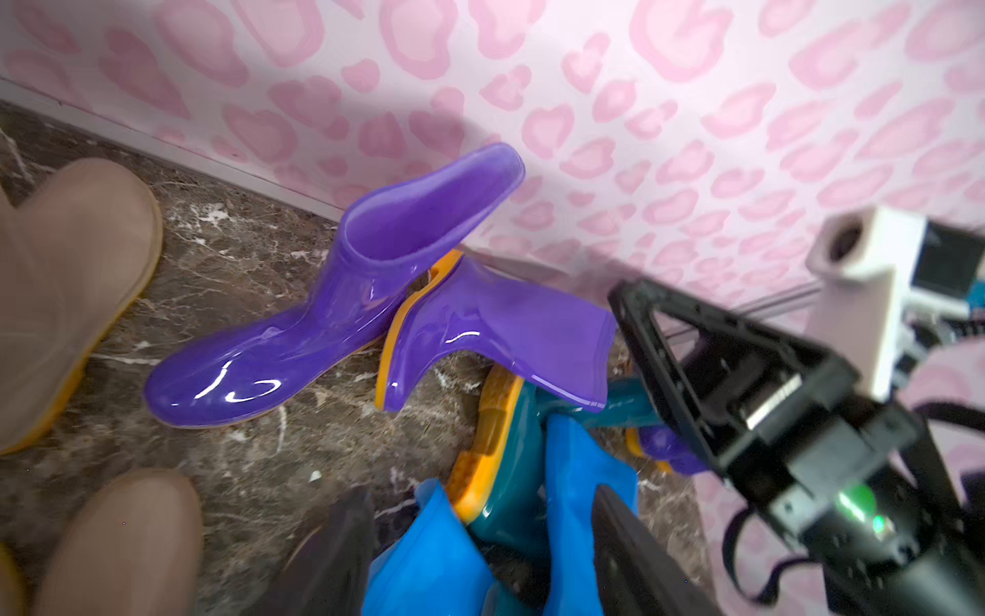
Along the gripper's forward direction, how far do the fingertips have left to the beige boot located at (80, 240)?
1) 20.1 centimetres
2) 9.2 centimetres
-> 1
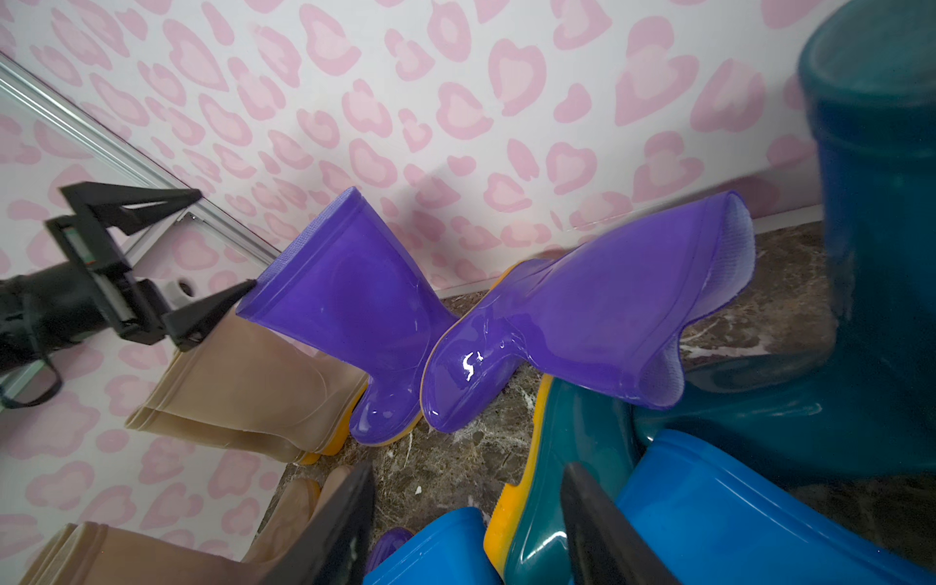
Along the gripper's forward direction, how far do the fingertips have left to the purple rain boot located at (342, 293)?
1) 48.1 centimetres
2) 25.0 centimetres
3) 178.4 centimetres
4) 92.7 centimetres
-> 2
